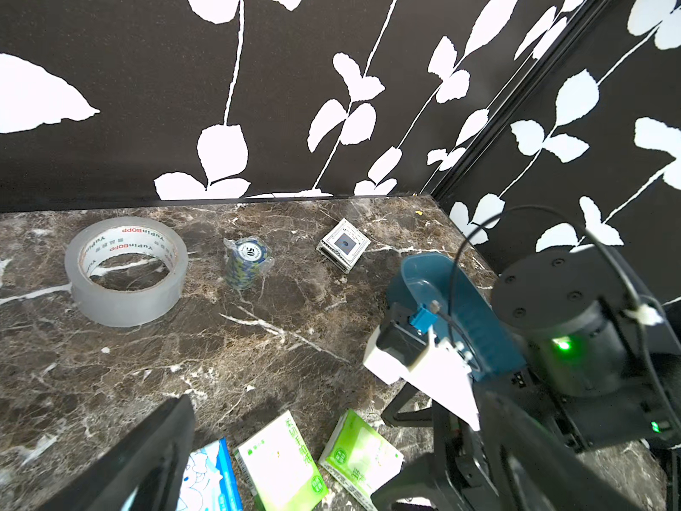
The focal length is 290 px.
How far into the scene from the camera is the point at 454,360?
0.213 m

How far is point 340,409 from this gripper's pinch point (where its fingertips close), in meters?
0.267

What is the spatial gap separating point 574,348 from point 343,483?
24.3 cm

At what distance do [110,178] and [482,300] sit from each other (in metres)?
0.572

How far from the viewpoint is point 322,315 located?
1.317 feet

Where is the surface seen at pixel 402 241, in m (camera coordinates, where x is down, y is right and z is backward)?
(-0.029, 0.133, -0.614)

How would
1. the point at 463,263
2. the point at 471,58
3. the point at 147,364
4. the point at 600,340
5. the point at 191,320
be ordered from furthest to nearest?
the point at 463,263 > the point at 471,58 > the point at 191,320 > the point at 147,364 > the point at 600,340

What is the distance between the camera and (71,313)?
27.2 cm

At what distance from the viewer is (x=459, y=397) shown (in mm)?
205

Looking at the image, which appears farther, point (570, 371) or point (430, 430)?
point (430, 430)

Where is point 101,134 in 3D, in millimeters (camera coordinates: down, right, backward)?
(-128, -269, -320)

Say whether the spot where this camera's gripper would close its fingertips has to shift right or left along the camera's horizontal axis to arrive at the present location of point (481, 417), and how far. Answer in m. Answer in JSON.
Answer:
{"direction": "right", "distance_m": 0.048}

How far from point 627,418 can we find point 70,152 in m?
0.531

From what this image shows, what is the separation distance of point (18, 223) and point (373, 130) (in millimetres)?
507

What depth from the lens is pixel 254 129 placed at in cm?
41.7

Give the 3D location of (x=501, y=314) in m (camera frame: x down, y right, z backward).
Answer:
(0.033, 0.095, -0.170)

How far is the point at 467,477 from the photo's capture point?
7.31 inches

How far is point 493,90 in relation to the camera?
25.44 inches

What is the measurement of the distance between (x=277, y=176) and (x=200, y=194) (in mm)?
129

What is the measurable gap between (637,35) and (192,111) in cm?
81.3

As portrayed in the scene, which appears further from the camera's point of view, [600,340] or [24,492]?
[24,492]

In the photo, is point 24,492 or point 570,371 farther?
point 24,492

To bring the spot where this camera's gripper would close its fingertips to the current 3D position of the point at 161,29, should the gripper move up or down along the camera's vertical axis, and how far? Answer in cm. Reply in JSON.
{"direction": "up", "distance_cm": 25.8}

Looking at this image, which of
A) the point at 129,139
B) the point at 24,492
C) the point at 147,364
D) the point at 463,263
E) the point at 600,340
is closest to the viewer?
the point at 600,340

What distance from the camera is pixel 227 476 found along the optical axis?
0.771 feet

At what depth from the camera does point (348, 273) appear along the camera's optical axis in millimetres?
479

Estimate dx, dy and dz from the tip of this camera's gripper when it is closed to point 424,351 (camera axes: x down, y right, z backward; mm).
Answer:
(15, 59, -106)
